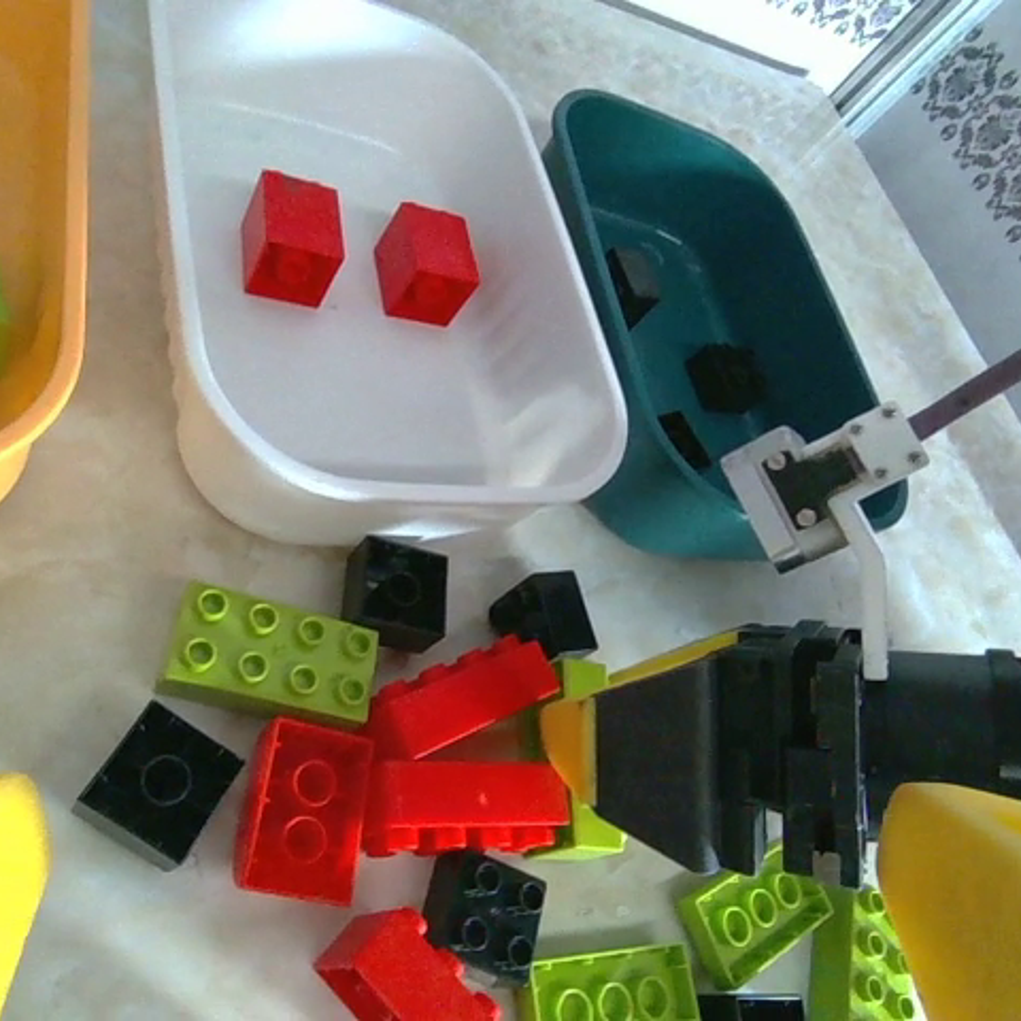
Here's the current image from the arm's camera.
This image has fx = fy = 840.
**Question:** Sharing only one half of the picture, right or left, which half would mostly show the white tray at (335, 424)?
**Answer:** Left

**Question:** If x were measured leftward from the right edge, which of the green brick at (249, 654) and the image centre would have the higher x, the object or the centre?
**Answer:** The object

